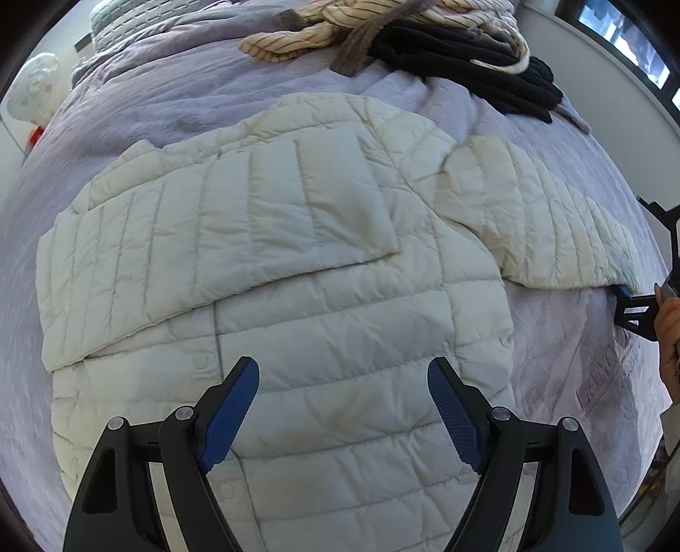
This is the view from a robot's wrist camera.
[INFO] pixel of the lilac bed cover: (178, 106)
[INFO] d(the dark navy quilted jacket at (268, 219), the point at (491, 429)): not in the image
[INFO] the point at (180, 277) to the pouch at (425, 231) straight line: not in this picture
[INFO] the point at (291, 275) z-depth: 15.0 cm
[INFO] farther item, the point at (144, 374) vs the point at (410, 145): the point at (410, 145)
